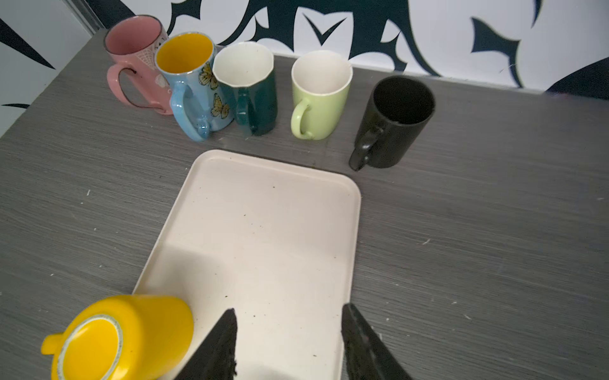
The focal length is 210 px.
Prompt: If the image were rotated by 180 degrees, would the black mug near <400, 107> lie to the left or right of the red-lined mug near <134, 38>?
A: right
B: left
Response: B

Prompt: Should a person facing the camera turn left to look at the yellow mug near <127, 338>?
A: yes
B: no
Response: B

Prompt: Knock the teal mug near <244, 62> into the red-lined mug near <134, 38>: which way does the red-lined mug near <134, 38> go on camera, left or right?
A: right
B: left
Response: B

Prompt: Does moving the butterfly mug near <185, 56> rightward, as the camera sees it, eat into the gap between it and the black mug near <400, 107>?
A: yes
B: no
Response: A

Prompt: Towing the yellow mug near <127, 338> and the black mug near <400, 107> away from the lens together, is the yellow mug near <127, 338> the trailing one?
A: yes
B: no
Response: A

Prompt: Dragging both straight at the camera, does the butterfly mug near <185, 56> reach it before the yellow mug near <127, 338>?
A: yes
B: no
Response: B

